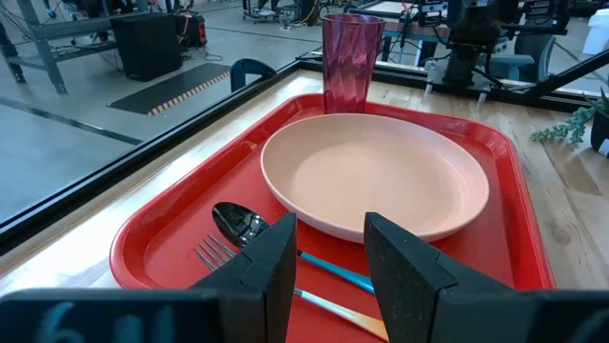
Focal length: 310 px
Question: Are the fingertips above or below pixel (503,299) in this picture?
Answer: above

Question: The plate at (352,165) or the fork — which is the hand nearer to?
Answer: the fork

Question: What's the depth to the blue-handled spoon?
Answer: 27.7 cm

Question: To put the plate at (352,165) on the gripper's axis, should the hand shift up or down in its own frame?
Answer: down

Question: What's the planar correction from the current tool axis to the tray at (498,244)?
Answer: right by 17.6 cm, down by 11.1 cm

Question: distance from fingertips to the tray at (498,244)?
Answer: 26.3 cm

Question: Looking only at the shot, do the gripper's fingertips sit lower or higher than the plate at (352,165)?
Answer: lower

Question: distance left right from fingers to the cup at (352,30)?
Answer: right by 4.9 cm

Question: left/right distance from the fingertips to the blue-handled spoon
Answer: left by 7.0 cm

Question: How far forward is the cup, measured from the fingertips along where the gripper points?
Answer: 34.6 cm

